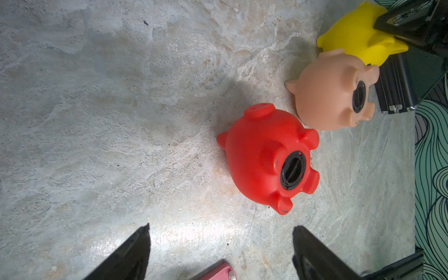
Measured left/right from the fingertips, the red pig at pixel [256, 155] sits 0.037 m right.
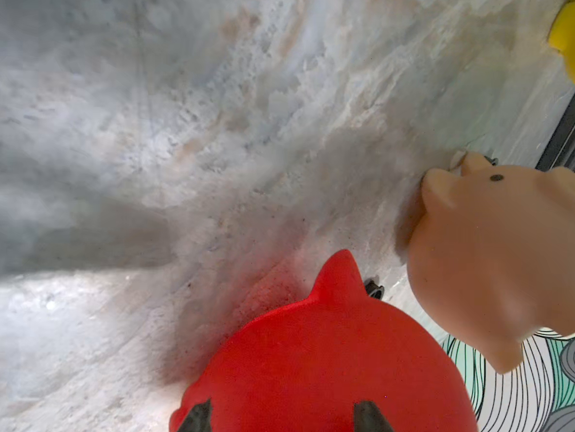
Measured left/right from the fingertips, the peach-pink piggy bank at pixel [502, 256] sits 0.126 m right.
